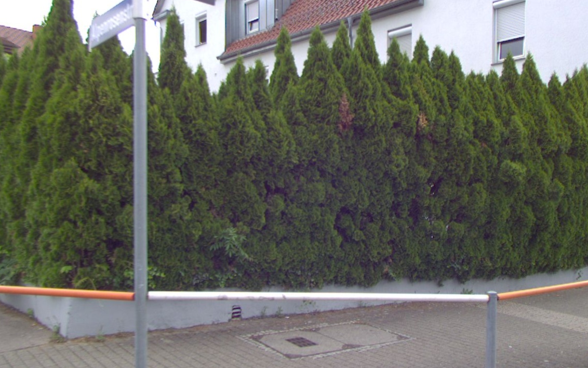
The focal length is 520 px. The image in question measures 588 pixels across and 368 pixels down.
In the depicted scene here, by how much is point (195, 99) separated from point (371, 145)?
2342mm

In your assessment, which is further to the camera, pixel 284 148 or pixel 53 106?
pixel 284 148

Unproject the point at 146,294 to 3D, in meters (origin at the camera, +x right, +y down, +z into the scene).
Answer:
(-1.57, 1.14, 5.52)

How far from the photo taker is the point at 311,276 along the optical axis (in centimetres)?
656

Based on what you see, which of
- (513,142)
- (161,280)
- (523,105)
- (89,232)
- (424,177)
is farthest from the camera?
(523,105)

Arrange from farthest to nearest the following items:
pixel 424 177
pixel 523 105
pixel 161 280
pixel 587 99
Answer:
pixel 587 99, pixel 523 105, pixel 424 177, pixel 161 280

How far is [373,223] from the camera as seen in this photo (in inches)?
273

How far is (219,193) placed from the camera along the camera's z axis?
5848mm

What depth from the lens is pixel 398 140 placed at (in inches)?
272

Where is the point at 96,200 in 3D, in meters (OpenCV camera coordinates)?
(-1.94, 0.16, 5.13)

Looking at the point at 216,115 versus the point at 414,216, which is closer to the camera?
the point at 216,115

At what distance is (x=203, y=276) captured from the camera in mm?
5783

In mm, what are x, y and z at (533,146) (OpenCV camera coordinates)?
(3960, -596, 8455)

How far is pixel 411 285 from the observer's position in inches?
297

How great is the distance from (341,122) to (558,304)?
177 inches

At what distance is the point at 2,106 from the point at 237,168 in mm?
2728

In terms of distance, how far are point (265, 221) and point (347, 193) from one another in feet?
3.96

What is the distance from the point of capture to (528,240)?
857 centimetres

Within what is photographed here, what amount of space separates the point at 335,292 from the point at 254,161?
2.10 m

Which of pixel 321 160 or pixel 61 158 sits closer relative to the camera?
pixel 61 158

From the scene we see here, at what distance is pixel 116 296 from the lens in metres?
5.37

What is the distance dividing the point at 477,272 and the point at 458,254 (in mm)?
728

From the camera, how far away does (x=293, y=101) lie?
6461mm
